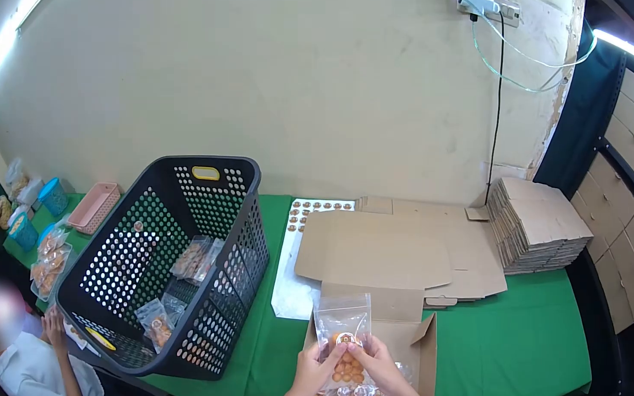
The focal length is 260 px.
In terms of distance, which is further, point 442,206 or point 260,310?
point 442,206

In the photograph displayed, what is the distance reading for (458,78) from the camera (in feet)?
2.08

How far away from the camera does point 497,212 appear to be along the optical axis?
2.763 feet

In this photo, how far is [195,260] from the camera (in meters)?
0.80

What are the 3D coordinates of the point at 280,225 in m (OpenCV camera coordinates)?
(-0.128, 0.097, 0.919)

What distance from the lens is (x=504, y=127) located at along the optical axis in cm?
69.7

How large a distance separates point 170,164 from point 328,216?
1.905 ft

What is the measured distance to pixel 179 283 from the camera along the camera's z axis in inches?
31.64

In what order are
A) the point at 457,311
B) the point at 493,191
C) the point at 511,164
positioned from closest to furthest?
the point at 457,311 → the point at 511,164 → the point at 493,191

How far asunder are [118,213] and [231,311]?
44.8cm

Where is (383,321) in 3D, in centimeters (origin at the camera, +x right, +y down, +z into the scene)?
(19.1, 35.0, 67.3)

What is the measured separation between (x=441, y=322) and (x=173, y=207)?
942 mm

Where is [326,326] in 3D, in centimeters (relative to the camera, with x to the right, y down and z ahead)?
(1.7, 21.4, 40.2)

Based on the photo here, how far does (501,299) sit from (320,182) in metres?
0.80

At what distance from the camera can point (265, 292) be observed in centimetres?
75.2

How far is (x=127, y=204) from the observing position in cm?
64.5

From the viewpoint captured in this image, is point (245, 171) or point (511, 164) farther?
point (511, 164)

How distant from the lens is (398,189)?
97.5 centimetres

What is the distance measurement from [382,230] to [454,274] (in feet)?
0.94

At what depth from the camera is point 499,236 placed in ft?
2.67

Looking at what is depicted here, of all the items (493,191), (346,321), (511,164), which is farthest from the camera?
(493,191)

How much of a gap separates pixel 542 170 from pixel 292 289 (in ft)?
3.57

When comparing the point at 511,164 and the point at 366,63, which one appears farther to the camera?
the point at 511,164
